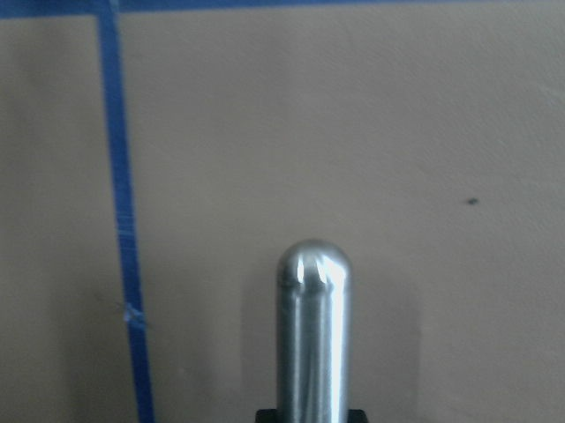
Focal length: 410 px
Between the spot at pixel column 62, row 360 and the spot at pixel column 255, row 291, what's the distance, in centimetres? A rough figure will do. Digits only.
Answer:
12
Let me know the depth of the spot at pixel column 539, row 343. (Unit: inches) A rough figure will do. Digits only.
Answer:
6
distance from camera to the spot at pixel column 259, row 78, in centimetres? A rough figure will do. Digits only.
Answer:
15
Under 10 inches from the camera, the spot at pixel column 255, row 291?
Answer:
Yes.
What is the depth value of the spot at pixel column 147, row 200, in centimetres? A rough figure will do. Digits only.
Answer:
17
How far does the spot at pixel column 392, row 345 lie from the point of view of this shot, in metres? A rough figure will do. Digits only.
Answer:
0.16
